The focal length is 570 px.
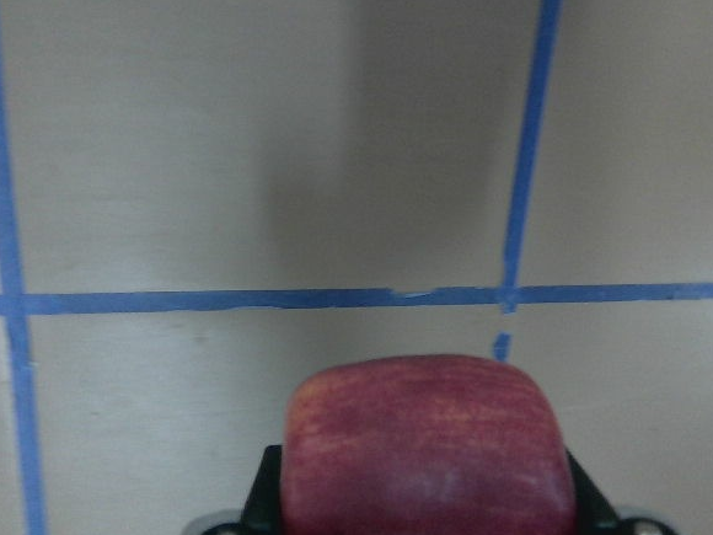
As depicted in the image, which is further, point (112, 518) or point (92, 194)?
point (112, 518)

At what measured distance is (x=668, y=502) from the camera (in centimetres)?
37.2

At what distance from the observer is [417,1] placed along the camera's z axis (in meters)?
0.253

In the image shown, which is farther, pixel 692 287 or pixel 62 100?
pixel 692 287

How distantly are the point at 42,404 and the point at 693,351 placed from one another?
36.0cm

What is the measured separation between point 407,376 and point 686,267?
23.6 cm

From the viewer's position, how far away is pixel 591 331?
1.052 feet

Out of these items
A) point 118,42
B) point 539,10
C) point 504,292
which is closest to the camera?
point 118,42

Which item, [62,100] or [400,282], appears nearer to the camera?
[62,100]

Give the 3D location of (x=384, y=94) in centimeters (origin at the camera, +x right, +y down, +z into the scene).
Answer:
(1.3, -8.0, 26.3)

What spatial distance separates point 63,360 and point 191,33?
163 mm

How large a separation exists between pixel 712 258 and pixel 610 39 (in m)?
0.140

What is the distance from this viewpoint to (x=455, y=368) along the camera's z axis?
159 mm

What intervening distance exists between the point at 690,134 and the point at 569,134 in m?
0.069

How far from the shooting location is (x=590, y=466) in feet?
1.151

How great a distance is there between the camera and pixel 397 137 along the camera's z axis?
27.0 centimetres

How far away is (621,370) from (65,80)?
0.323 m

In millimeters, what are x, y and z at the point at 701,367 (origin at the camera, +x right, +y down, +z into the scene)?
(210, 61, 341)

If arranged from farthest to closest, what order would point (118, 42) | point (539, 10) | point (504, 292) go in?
point (504, 292), point (539, 10), point (118, 42)

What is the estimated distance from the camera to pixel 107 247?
0.864ft

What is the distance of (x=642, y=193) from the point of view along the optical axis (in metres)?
0.300

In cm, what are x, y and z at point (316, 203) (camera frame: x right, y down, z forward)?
(-1.9, -3.1, 27.3)

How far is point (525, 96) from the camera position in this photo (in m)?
0.274
